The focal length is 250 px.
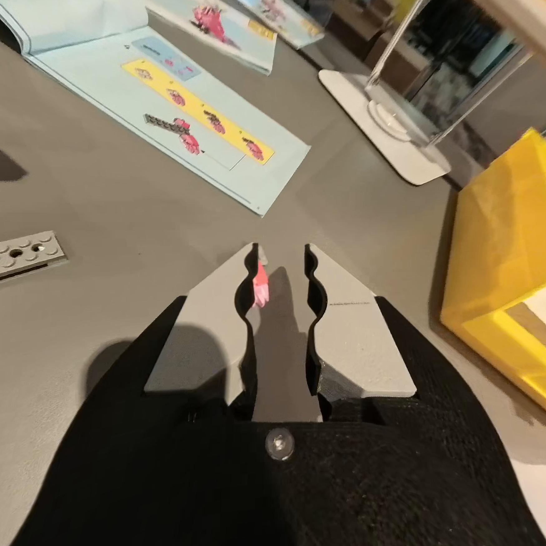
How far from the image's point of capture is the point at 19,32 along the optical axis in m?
0.167

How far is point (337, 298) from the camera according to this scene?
0.093 m

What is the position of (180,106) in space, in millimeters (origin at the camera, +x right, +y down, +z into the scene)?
(-80, -146, 220)

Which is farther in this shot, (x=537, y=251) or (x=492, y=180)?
(x=492, y=180)

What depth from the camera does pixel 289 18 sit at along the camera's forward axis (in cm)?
41.3

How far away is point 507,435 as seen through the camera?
0.657ft

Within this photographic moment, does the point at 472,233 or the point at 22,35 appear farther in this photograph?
the point at 472,233

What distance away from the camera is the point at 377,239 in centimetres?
24.7

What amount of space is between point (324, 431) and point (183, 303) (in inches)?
2.50

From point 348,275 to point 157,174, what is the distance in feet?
0.505

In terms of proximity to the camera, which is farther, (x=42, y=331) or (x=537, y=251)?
(x=537, y=251)

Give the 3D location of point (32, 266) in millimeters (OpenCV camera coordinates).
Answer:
(-117, -3, 127)

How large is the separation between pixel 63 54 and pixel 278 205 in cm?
19.5

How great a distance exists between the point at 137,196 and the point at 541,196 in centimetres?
32.2

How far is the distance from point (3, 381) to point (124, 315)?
48mm

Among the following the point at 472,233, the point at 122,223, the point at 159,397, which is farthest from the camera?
the point at 472,233

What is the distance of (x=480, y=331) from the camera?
19.0 centimetres

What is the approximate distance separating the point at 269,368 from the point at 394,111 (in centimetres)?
44.2

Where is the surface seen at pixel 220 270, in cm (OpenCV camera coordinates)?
(-2.3, -0.1, 11.0)

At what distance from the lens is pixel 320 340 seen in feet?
0.253

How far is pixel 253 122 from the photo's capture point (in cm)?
25.1

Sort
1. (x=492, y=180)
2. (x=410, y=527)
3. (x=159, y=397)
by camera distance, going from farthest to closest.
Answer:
(x=492, y=180), (x=159, y=397), (x=410, y=527)

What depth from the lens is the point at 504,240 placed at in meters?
0.212
